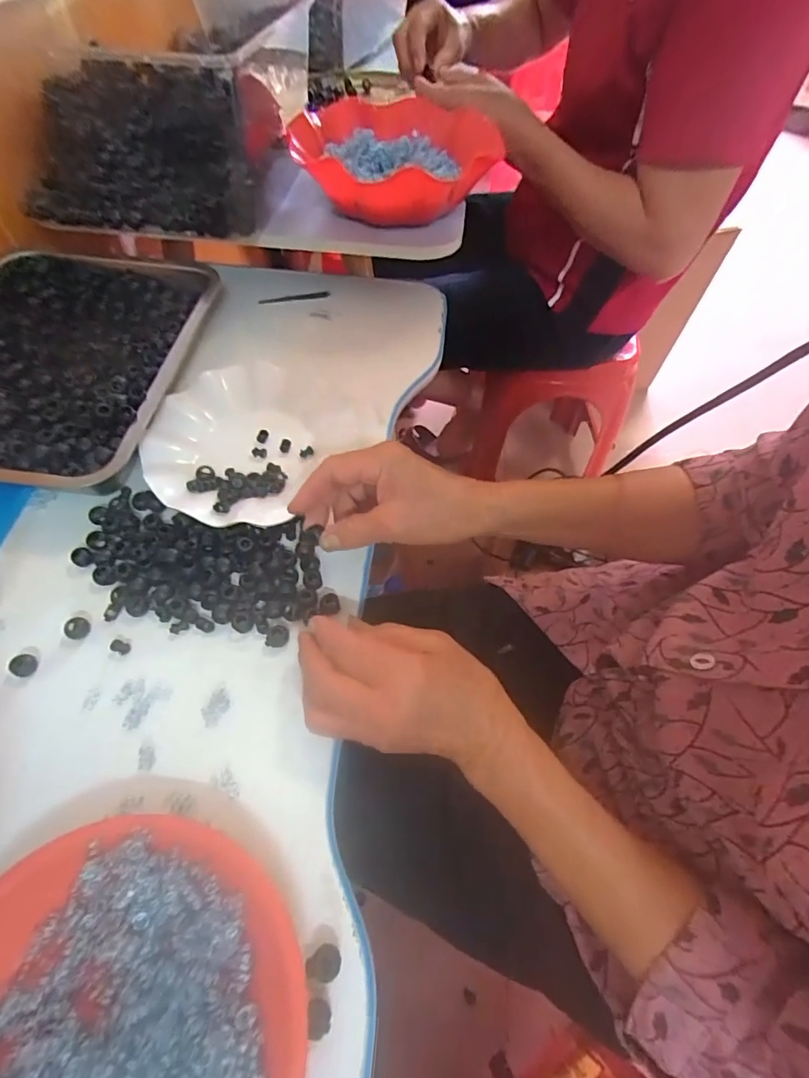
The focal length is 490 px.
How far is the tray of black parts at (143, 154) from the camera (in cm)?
49.4
